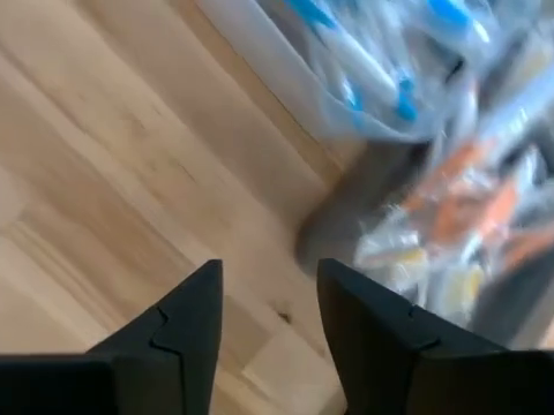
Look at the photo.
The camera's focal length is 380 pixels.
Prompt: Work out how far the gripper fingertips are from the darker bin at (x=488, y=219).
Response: ~16.3 cm

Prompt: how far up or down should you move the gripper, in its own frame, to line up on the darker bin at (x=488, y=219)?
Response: down: 2.4 cm

